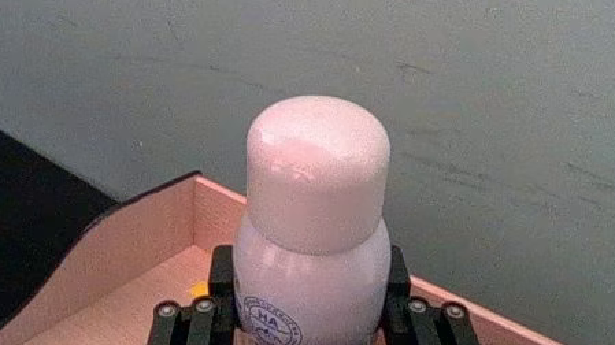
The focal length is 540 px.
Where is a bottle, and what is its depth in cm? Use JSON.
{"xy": [314, 247], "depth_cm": 12.3}
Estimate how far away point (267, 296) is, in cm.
12.9
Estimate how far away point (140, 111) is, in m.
0.541
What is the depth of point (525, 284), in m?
0.331
